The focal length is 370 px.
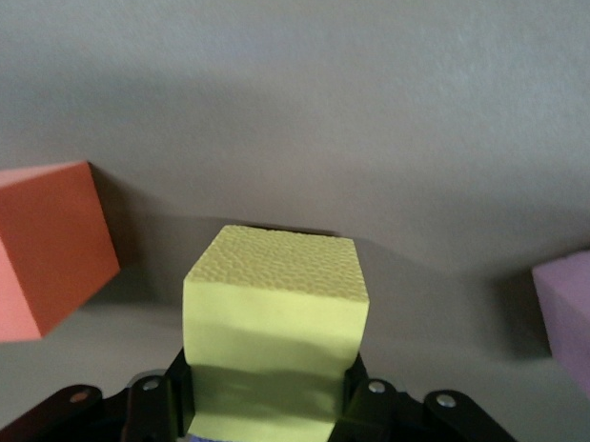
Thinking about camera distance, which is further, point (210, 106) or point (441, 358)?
point (441, 358)

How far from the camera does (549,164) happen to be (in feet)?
0.539

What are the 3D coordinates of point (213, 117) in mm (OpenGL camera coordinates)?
(-37, 47, -167)

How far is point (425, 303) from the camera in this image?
191 mm

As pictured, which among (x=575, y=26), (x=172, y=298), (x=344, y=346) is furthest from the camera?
(x=172, y=298)

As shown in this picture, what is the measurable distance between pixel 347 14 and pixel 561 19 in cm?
8.4

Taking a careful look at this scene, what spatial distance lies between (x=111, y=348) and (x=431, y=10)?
0.236 metres

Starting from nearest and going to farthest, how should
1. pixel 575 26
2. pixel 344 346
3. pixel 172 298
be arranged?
1. pixel 344 346
2. pixel 575 26
3. pixel 172 298

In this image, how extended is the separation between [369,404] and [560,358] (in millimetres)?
141

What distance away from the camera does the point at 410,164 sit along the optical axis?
168mm

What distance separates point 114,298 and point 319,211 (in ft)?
0.404

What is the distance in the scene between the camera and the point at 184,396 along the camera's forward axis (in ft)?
0.407

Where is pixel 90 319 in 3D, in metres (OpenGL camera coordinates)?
(-0.116, -0.056, -0.208)

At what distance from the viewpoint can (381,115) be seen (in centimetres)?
16.2

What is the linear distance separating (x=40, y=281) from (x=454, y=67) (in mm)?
187

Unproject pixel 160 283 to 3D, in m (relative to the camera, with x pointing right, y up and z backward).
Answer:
(-0.072, -0.033, -0.197)

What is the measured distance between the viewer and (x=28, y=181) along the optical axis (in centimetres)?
14.2

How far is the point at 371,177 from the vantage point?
171 millimetres

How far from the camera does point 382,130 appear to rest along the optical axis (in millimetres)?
164

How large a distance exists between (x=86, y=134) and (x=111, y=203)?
0.112 ft

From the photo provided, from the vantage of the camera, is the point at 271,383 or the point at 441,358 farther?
the point at 441,358

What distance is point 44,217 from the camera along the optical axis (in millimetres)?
147
